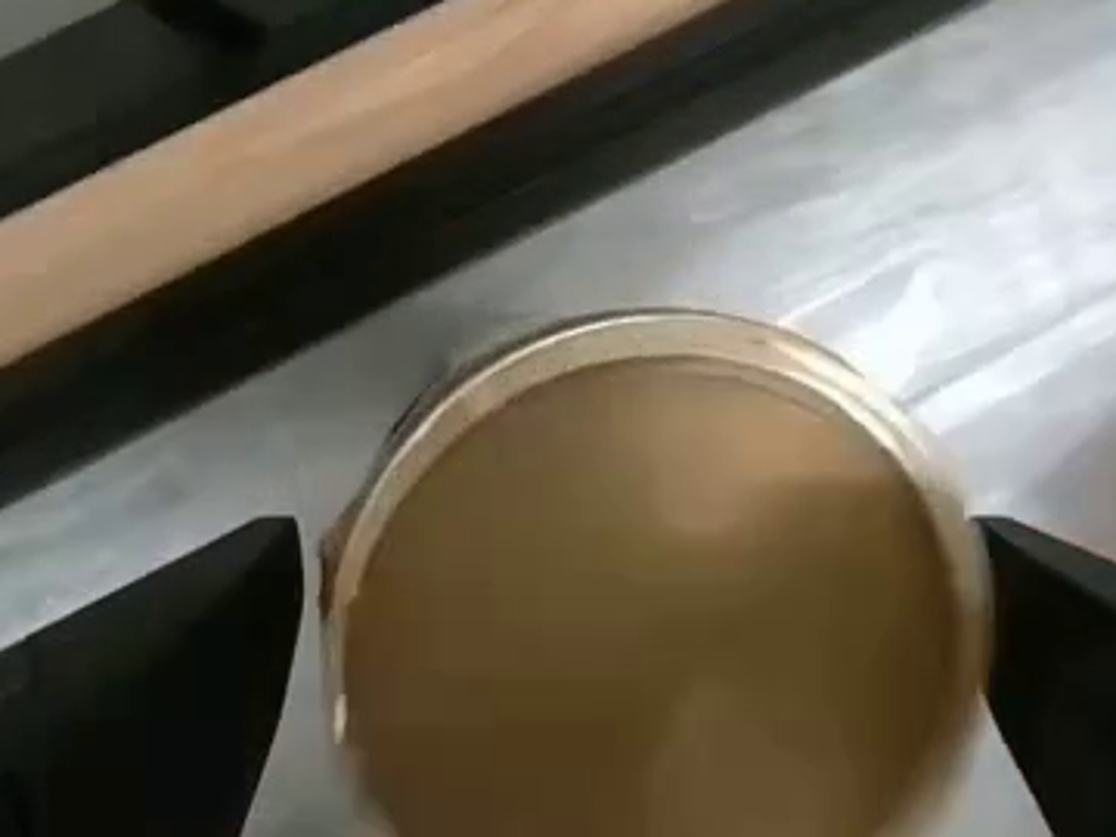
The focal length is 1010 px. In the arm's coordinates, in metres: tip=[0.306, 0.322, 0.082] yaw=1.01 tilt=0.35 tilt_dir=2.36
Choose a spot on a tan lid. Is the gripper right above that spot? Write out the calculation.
Tan lid: pixel (643, 624)
Going straight down, the gripper lands at: (641, 568)
Offset right in the image ≈ -0.003 m
Offset up in the image ≈ -0.003 m
Image right, in the arm's axes = (cos(yaw), sin(yaw)) = (cos(1.01), sin(1.01)) = (0.532, 0.847)
Image up, in the arm's axes = (-sin(yaw), cos(yaw)) = (-0.847, 0.532)
Move = offset right * image right + offset up * image up = -0.003 * (0.532, 0.847) + (-0.003) * (-0.847, 0.532) = (0.001, -0.004) m
New position = tip + move = (0.306, 0.322) + (0.001, -0.004) = (0.307, 0.318) m
Length of the move = sqrt(0.001^2 + (-0.004)^2) = 0.004 m
Lined up (within 0.02 m)? 0.004 < 0.02, so yes
